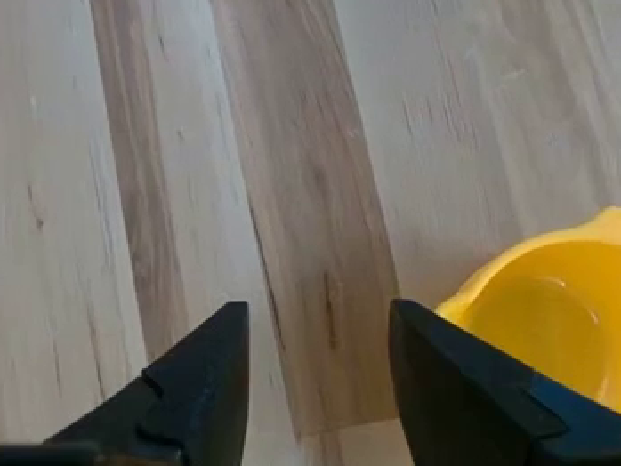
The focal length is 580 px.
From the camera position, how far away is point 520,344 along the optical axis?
0.193 m

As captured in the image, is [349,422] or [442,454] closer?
[442,454]

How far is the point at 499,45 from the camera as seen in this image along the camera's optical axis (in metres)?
0.206

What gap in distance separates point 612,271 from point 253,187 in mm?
113

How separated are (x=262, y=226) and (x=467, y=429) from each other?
131 mm

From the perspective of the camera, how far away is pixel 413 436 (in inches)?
3.70

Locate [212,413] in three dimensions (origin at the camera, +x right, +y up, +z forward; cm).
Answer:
(-1.1, -2.1, 6.7)

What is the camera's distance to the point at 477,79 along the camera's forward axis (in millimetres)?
205

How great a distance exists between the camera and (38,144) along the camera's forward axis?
0.202m

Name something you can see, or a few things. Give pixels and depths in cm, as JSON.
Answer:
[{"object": "yellow cup", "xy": [598, 340], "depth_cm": 19.3}]

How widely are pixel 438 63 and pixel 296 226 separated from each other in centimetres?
7.7

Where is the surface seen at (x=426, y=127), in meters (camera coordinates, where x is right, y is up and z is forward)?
(0.040, 0.037, 0.203)

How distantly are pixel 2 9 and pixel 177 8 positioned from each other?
0.067 m

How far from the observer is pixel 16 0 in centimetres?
20.8

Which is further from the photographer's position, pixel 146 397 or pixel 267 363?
pixel 267 363

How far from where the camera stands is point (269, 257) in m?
0.197

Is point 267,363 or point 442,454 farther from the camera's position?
point 267,363

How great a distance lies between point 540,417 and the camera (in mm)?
66
